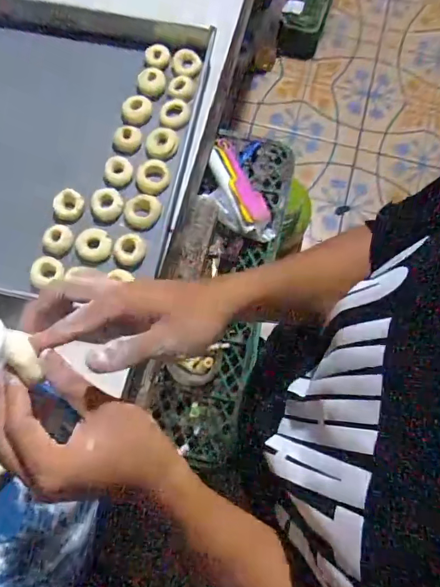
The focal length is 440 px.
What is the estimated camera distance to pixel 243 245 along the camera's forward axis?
0.783 meters

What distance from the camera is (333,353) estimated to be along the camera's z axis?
0.354m

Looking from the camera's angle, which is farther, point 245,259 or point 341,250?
point 245,259

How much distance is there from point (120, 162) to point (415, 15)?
1912 millimetres

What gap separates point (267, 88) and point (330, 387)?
5.431ft

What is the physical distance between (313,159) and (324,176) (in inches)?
2.97

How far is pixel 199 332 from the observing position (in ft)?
1.139

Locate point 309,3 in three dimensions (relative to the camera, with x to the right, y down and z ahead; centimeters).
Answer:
(36.0, -117.2, 177.8)

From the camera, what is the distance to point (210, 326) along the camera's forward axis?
0.354 metres

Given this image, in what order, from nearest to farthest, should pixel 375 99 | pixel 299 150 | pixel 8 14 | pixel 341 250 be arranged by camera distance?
1. pixel 341 250
2. pixel 8 14
3. pixel 299 150
4. pixel 375 99

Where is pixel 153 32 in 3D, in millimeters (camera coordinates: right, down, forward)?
(-103, -403, 681)

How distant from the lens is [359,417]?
0.303 meters

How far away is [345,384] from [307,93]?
5.532ft

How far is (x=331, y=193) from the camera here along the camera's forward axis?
5.421 ft

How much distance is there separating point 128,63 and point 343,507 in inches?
28.82

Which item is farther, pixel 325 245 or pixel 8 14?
pixel 8 14

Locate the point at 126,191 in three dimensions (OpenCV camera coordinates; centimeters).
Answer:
(-13.0, -14.2, 61.4)

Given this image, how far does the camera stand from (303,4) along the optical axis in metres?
1.755

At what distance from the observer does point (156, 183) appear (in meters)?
0.617

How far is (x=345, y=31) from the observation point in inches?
73.05

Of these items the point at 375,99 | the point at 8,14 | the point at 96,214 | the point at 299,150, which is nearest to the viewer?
the point at 96,214

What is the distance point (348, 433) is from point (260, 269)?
165 millimetres

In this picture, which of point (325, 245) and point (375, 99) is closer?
point (325, 245)
